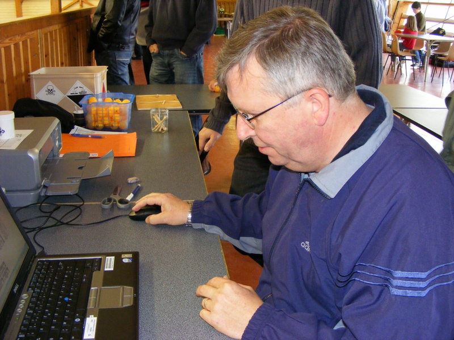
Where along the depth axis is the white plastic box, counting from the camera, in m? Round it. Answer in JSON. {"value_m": 2.7}
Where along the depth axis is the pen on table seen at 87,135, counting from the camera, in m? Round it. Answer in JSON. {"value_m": 2.5}
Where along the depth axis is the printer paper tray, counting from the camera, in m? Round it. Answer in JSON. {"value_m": 2.1}
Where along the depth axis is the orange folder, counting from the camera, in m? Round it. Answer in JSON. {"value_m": 2.4}
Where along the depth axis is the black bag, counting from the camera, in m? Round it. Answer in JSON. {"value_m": 2.5}
